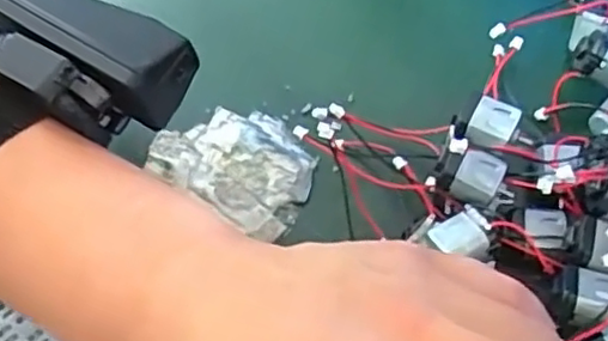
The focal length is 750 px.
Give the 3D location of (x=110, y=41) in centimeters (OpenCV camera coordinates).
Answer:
(-6.0, -4.0, 23.9)

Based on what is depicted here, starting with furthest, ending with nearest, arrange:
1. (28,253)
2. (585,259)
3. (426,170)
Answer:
(426,170) > (585,259) > (28,253)

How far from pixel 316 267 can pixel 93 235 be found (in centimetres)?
6.4

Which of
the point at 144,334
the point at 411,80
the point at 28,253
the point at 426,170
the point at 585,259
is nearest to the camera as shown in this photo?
the point at 144,334

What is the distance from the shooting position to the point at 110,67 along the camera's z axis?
234mm

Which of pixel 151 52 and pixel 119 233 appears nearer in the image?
pixel 119 233

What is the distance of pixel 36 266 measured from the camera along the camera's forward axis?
21.9cm

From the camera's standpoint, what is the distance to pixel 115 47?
0.237 meters

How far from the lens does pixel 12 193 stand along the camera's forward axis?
22.6cm

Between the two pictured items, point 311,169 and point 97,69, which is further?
point 311,169

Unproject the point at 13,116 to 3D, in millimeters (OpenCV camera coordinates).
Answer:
(-87, -16, 235)

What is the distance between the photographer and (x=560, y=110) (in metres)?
0.286

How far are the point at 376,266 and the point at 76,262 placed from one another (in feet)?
0.274

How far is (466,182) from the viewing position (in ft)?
0.841

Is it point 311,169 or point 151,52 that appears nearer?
point 151,52

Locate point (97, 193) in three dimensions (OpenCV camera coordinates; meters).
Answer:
(-0.061, 0.007, 0.227)

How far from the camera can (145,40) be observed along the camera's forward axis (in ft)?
0.792

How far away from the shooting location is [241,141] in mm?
304

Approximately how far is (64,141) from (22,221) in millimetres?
28

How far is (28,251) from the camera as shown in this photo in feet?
0.720

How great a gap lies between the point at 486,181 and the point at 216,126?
0.377 feet

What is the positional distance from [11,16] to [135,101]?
0.048 meters
